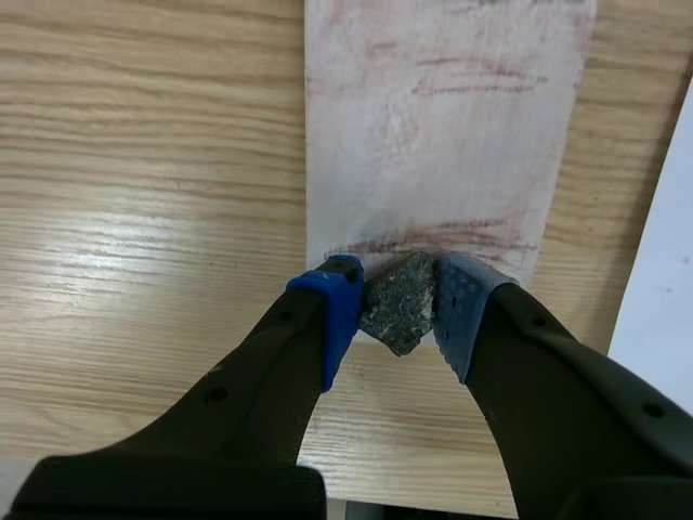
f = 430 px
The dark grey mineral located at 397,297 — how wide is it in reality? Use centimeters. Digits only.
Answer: 2.1
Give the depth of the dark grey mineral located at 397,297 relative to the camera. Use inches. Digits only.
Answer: 5.0
